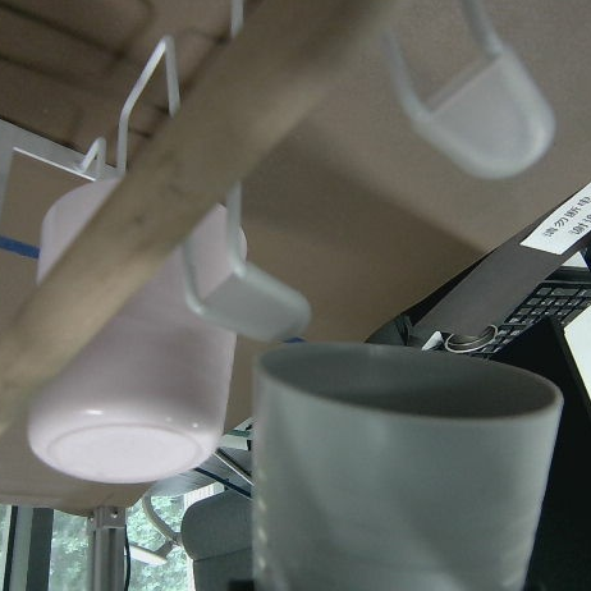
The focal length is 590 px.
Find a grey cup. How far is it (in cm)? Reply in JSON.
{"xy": [406, 475], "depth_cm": 11.5}
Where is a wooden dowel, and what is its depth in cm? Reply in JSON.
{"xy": [175, 233], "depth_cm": 9.2}
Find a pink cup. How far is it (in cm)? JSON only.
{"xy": [131, 386], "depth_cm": 16.2}
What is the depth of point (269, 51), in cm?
7.3
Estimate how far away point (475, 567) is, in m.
0.119
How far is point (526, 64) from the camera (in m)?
0.292
